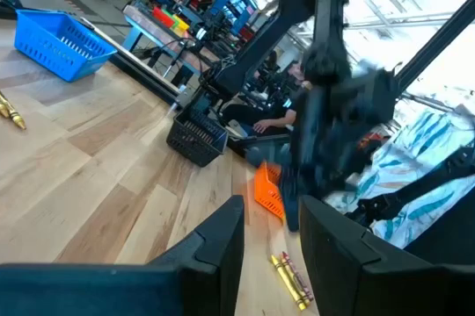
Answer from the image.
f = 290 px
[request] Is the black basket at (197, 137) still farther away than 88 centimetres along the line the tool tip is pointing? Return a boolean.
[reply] false
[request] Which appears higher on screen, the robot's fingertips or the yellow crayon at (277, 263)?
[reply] the robot's fingertips
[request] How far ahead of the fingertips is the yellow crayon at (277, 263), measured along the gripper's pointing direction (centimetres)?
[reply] roughly 28.5 centimetres
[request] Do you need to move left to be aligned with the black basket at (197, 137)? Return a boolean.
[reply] true
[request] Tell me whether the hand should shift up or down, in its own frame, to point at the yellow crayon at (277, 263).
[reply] down
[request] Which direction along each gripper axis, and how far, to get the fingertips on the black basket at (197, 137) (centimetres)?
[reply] 10.8 centimetres left, 8.5 centimetres down, 41.3 centimetres forward
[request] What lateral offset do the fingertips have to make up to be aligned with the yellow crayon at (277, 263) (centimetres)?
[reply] 3.5 centimetres right
